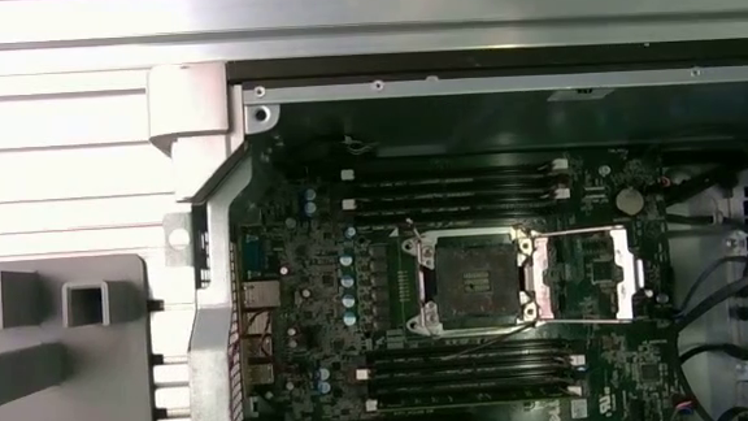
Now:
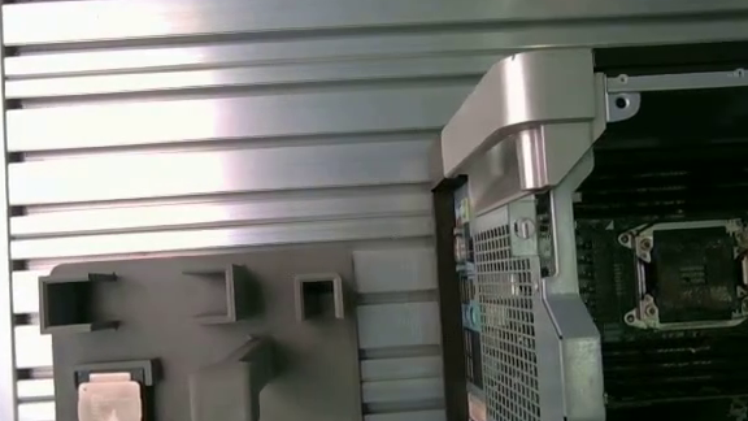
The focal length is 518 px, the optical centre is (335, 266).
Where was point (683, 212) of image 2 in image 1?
[469, 218]
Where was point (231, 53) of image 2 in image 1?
[29, 61]
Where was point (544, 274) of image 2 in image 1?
[199, 286]
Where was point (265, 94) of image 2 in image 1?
[62, 101]
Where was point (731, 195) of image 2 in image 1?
[516, 202]
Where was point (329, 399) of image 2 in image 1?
[118, 404]
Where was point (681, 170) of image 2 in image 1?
[466, 177]
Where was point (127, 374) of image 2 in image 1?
out of view
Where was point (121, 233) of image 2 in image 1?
out of view
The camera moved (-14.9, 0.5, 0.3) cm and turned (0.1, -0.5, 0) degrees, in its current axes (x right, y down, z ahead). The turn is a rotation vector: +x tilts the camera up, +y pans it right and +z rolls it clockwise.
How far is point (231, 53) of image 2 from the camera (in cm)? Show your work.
Match in image 1: (29, 61)
Lens distortion: small
Corrected for the turn = (29, 61) rotated by (-0.1, 0.5, 0) degrees = (35, 63)
Disparity in x = 35 − 231 = -196 px
Pixels from centre = 35 − 335 = -300 px
Depth = (focal length × move right − pixels from centre × move ahead) ÷ disparity = (518 × (-14.9) − (-300) × 0.3) ÷ (-196) = (-7718.2 − (-90)) ÷ (-196) = -7628.2 ÷ (-196) = 38.9 cm
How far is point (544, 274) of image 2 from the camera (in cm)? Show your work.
Match in image 1: (199, 286)
Lens distortion: small
Corrected for the turn = (199, 286) rotated by (-0.1, 0.5, 0) degrees = (204, 287)
Disparity in x = 204 − 544 = -340 px
Pixels from centre = 204 − 335 = -131 px
Depth = (focal length × move right − pixels from centre × move ahead) ÷ disparity = (518 × (-14.9) − (-131) × 0.3) ÷ (-340) = (-7718.2 − (-39.3)) ÷ (-340) = -7678.9 ÷ (-340) = 22.6 cm
